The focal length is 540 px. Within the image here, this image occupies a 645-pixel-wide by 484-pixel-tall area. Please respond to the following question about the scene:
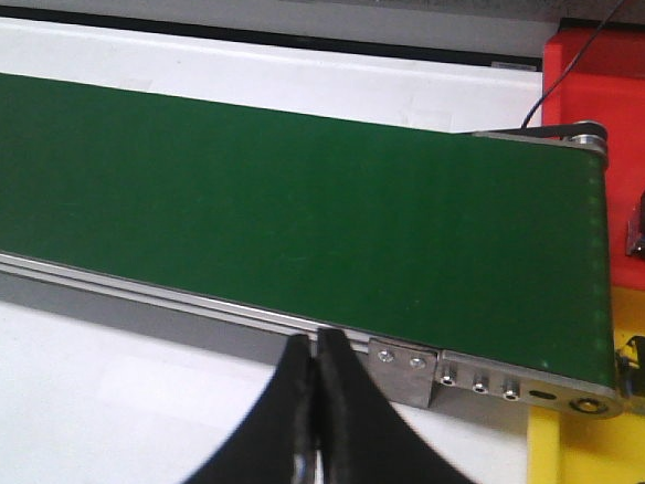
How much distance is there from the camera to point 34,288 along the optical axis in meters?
0.380

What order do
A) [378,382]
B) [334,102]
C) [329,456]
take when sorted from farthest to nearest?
[334,102]
[378,382]
[329,456]

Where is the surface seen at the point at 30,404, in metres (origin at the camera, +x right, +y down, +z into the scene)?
(-0.176, 0.098, 0.329)

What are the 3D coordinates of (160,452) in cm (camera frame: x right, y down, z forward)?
(-9.1, 11.8, 30.9)

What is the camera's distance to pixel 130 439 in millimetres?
314

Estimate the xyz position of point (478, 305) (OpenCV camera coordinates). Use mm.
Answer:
(77, 31, 271)

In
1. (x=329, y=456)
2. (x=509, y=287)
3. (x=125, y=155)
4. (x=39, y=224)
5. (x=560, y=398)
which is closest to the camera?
(x=329, y=456)

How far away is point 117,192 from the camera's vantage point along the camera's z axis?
331 mm

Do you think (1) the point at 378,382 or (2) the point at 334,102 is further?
(2) the point at 334,102

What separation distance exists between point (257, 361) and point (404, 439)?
269 mm

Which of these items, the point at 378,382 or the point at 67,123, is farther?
the point at 67,123

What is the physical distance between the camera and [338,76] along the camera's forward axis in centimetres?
49.6

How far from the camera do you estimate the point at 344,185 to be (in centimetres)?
32.4

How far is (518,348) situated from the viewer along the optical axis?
257 mm

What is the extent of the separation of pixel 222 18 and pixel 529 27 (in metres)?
0.284

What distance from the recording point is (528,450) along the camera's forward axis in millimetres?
272

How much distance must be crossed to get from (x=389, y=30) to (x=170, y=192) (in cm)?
27.7

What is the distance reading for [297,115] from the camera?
363mm

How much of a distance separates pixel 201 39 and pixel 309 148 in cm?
27.6

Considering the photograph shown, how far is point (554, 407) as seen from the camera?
0.860ft

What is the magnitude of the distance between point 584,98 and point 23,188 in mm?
426

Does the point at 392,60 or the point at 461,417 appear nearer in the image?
the point at 461,417

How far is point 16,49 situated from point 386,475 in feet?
2.083
